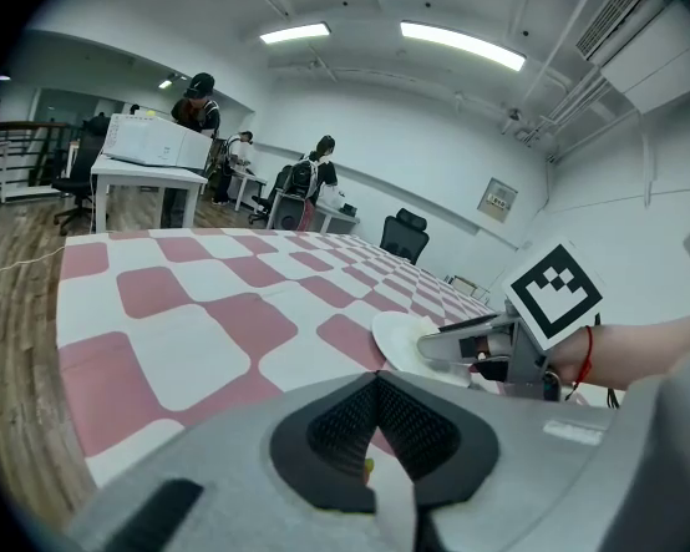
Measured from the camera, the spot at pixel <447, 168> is 228 centimetres away.
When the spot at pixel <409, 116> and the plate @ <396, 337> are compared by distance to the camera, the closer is the plate @ <396, 337>.
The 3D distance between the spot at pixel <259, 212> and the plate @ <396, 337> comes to 400 centimetres.
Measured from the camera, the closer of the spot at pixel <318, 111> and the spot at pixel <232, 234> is the spot at pixel <232, 234>.
